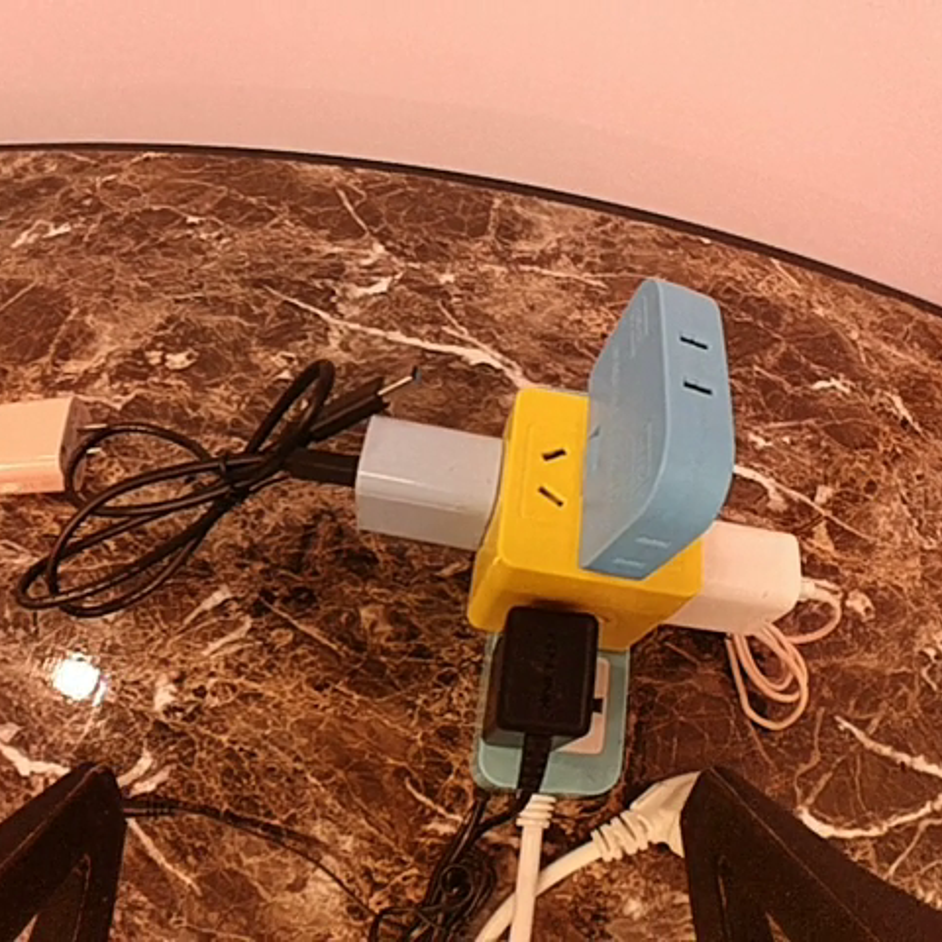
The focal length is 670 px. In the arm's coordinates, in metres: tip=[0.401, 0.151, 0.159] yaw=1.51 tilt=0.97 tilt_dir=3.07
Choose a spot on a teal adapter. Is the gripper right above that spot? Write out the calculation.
Teal adapter: pixel (660, 456)
Where the gripper would land: (406, 820)
Offset right in the image: about 0.051 m
Offset up in the image: about 0.064 m
Image right, in the arm's axes = (cos(yaw), sin(yaw)) = (cos(1.51), sin(1.51)) = (0.061, 0.998)
Image up, in the arm's axes = (-sin(yaw), cos(yaw)) = (-0.998, 0.061)
Move = offset right * image right + offset up * image up = 0.051 * (0.061, 0.998) + 0.064 * (-0.998, 0.061) = (-0.061, 0.055) m
Goal = tip + move = (0.401, 0.151) + (-0.061, 0.055) = (0.340, 0.206) m
Length of the move = sqrt((-0.061)^2 + 0.055^2) = 0.082 m
Lined up (within 0.02 m)? 0.082 >= 0.02, so no
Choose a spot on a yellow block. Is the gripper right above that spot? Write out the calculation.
Yellow block: pixel (528, 554)
Where the gripper would land: (406, 820)
Offset right in the image: about 0.033 m
Offset up in the image: about 0.066 m
Image right, in the arm's axes = (cos(yaw), sin(yaw)) = (cos(1.51), sin(1.51)) = (0.061, 0.998)
Image up, in the arm's axes = (-sin(yaw), cos(yaw)) = (-0.998, 0.061)
Move = offset right * image right + offset up * image up = 0.033 * (0.061, 0.998) + 0.066 * (-0.998, 0.061) = (-0.064, 0.037) m
Goal = tip + move = (0.401, 0.151) + (-0.064, 0.037) = (0.337, 0.188) m
Length of the move = sqrt((-0.064)^2 + 0.037^2) = 0.074 m
Lined up (within 0.02 m)? 0.074 >= 0.02, so no
